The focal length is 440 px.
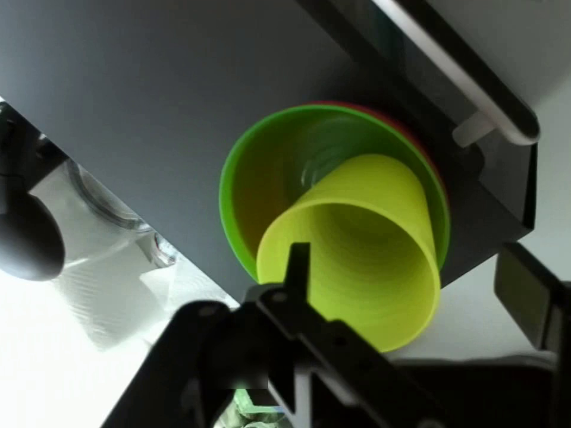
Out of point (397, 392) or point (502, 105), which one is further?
point (502, 105)

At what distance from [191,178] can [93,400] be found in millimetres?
496

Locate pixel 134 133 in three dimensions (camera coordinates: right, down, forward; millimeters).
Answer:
(-102, -55, 306)

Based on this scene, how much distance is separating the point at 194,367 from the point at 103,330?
1.897 ft

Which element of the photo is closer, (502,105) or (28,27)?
(502,105)

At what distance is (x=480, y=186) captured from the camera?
0.231m

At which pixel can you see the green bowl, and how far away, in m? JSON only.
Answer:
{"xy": [228, 196], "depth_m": 0.238}

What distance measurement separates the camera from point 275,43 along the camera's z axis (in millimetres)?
239

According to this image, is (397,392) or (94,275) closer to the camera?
(397,392)

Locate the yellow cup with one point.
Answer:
[357,267]

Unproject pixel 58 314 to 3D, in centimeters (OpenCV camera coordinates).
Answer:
(-29.9, 13.4, 60.7)

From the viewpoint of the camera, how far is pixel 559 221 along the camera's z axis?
417 mm

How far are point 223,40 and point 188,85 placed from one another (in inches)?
1.51

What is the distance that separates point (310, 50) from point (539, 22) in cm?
24.4

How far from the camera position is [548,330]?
0.123 m

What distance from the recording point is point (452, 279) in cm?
27.2

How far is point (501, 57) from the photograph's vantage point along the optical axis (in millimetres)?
375

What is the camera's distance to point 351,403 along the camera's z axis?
79 mm

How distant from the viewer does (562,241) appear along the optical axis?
425mm
